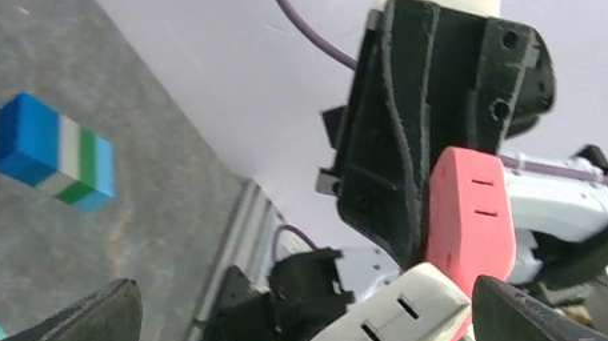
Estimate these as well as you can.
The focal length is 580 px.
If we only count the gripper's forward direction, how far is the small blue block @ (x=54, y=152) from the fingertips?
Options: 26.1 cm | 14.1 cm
26.1 cm
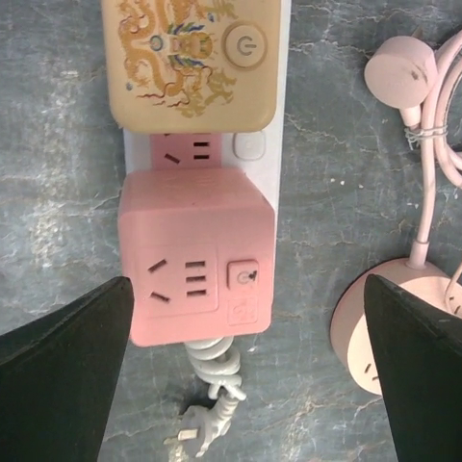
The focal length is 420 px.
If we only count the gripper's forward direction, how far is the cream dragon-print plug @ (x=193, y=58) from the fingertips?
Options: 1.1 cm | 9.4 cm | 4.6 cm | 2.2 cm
4.6 cm
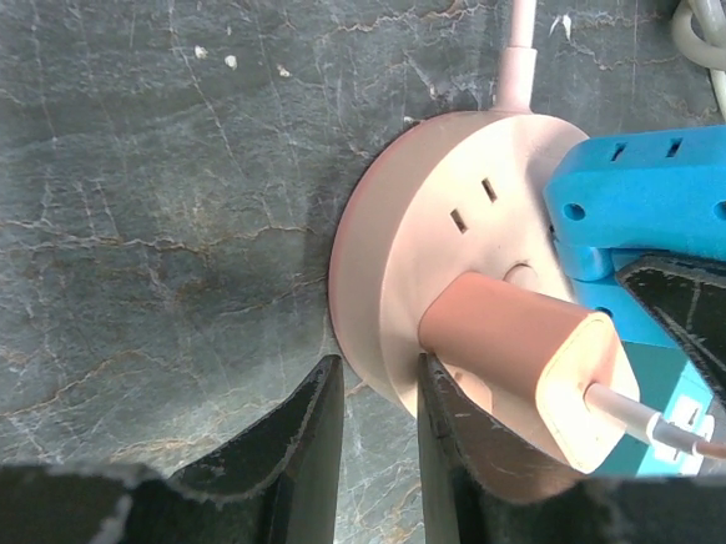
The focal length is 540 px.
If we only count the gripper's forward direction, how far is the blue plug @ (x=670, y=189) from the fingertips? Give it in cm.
1.8 cm
